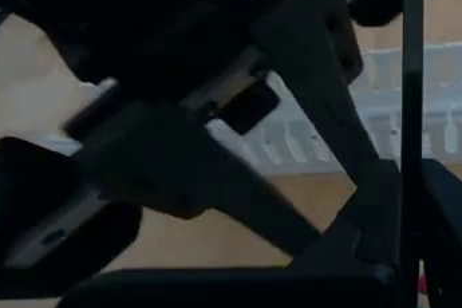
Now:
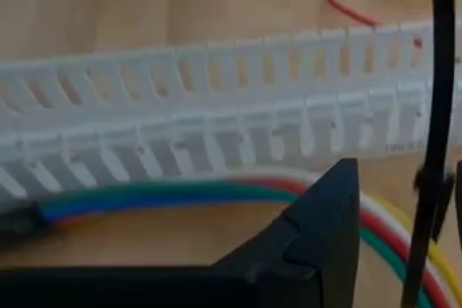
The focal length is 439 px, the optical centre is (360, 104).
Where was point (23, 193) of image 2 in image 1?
[280, 161]
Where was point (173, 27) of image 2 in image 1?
[381, 29]
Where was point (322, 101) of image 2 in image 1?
out of view
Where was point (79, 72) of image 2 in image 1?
hidden
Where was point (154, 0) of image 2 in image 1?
hidden
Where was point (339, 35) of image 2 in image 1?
out of view
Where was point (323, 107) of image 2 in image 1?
out of view
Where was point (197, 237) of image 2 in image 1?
hidden
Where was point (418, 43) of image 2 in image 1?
out of view
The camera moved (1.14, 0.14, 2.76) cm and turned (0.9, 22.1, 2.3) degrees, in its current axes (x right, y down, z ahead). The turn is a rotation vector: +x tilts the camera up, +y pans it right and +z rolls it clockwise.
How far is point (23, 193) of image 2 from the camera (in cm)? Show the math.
Match in image 1: (280, 161)
Lens distortion: too large to triangulate
Estimated depth ~ 18.9 cm
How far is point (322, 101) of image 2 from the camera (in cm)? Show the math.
Match in image 1: out of view, so can't triangulate
Estimated depth ~ 19.3 cm
